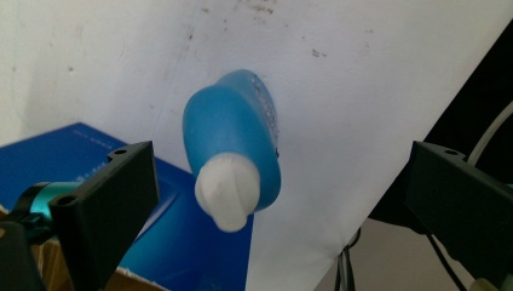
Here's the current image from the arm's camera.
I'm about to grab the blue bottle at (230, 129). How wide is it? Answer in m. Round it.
Just about 0.05 meters.
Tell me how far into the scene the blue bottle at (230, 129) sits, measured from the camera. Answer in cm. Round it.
Roughly 15 centimeters from the viewpoint.
